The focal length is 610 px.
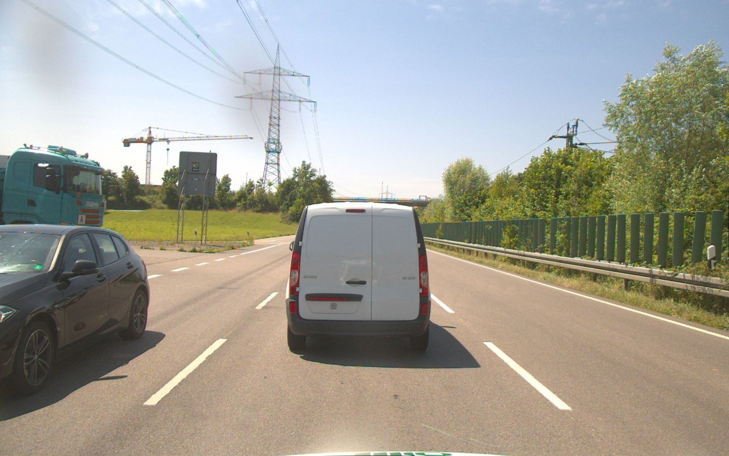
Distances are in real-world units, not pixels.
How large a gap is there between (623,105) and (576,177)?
5554mm

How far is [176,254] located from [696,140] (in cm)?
2168

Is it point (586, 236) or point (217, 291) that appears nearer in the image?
point (217, 291)

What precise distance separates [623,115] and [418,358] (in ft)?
51.2

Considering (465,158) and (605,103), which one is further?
(465,158)

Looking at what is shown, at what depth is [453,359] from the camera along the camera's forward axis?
7151 mm

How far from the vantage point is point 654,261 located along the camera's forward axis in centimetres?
1450

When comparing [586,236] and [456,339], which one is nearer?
[456,339]

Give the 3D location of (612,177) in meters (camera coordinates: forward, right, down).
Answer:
(21.45, 8.46, -1.55)

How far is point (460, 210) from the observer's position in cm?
5148

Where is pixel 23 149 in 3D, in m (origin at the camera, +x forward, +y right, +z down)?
(18.79, -10.64, -2.17)

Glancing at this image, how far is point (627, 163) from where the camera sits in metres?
20.4

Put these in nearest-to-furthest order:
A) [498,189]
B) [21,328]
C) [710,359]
[21,328], [710,359], [498,189]

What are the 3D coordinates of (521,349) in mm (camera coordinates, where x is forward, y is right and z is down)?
(7809, 1925, 1518)

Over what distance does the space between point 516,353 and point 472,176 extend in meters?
46.0

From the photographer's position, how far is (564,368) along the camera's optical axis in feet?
22.4

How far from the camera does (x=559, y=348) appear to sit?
7920 mm

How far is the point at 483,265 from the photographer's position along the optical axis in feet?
83.6

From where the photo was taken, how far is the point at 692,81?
18.2 metres

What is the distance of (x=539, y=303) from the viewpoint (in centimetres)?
1275

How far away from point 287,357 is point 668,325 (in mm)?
6563

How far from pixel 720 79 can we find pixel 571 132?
1096 inches

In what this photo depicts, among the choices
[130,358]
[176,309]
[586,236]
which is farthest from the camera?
[586,236]
